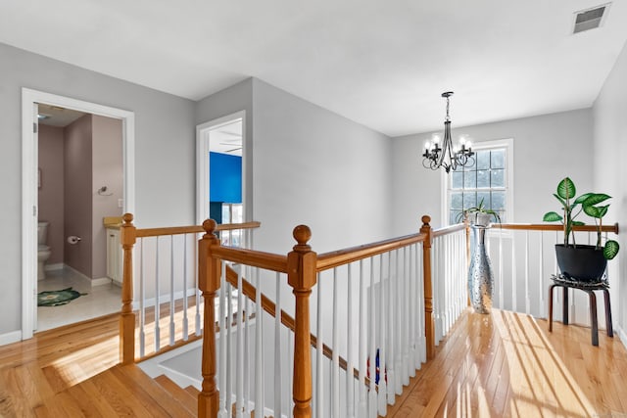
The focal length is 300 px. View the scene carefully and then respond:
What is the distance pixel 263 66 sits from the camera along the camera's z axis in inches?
111

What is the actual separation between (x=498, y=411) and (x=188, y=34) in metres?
3.19

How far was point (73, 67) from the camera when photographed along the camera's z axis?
283cm

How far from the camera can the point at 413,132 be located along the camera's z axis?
5.32 meters

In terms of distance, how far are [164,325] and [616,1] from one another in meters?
4.16

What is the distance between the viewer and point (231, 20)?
84.4 inches

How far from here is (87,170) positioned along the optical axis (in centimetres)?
440

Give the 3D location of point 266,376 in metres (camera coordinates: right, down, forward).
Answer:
(-0.45, 1.64, 2.96)

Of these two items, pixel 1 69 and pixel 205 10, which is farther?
pixel 1 69

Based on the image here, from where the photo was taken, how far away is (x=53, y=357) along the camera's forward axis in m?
2.23

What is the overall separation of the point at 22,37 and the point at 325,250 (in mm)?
3541

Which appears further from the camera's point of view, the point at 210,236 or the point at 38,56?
the point at 38,56

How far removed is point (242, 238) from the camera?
2977 mm

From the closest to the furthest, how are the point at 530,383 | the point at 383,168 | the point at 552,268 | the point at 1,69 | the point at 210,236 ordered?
the point at 210,236 < the point at 530,383 < the point at 1,69 < the point at 552,268 < the point at 383,168

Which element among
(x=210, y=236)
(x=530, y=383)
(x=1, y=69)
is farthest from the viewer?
(x=1, y=69)

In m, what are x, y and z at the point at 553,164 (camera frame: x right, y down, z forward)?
(3.27, -0.60, 4.14)

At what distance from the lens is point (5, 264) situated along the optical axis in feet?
8.11

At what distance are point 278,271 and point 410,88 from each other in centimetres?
298

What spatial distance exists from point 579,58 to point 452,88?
105cm

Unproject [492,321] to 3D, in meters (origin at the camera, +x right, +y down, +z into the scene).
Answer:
(1.69, 1.07, 2.87)

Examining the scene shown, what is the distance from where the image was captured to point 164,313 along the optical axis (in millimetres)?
3096

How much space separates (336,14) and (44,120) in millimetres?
5123

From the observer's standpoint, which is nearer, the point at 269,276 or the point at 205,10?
the point at 205,10
